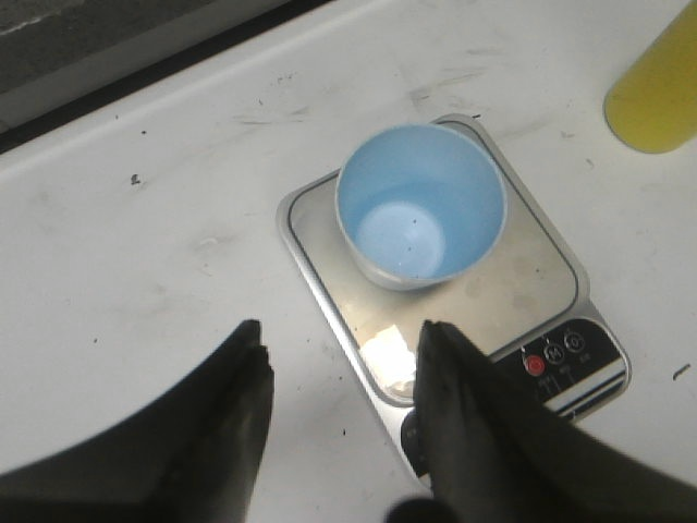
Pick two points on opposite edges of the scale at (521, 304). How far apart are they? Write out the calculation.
True size ≈ 14.6 cm
Edge pixels: (346, 353), (561, 238)
Size in the image = √((561 - 346)² + (353 - 238)²) = 244 px
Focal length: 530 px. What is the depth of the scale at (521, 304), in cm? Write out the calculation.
Distance from the camera = focal length × true size / size in the image = 530 × 14.6 / 244 = 31.7 cm
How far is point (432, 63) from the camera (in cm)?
39.6
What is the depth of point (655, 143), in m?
0.368
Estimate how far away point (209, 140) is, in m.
0.373
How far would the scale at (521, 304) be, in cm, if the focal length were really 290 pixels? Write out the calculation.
Distance from the camera = focal length × true size / size in the image = 290 × 14.6 / 244 = 17.4 cm
